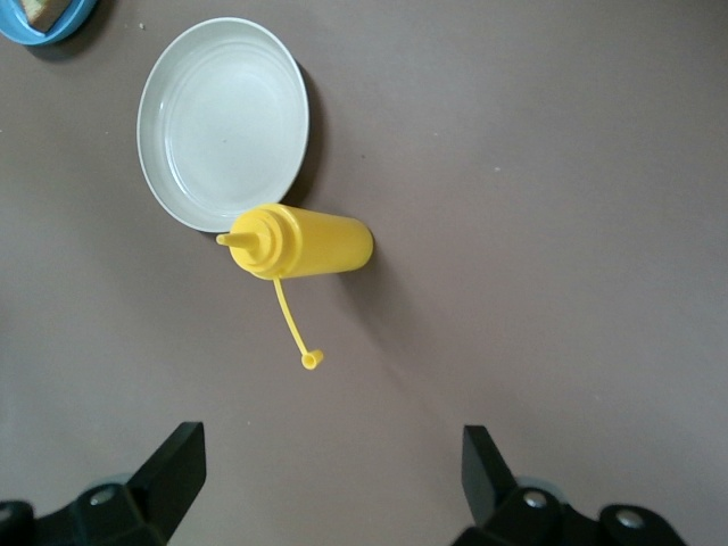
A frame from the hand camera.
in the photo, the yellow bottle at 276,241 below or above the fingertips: Above.
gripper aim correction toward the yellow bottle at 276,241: 1.6 inches to the left / 2.7 inches up.
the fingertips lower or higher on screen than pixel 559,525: Higher.
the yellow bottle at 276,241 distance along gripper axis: 4.1 inches.
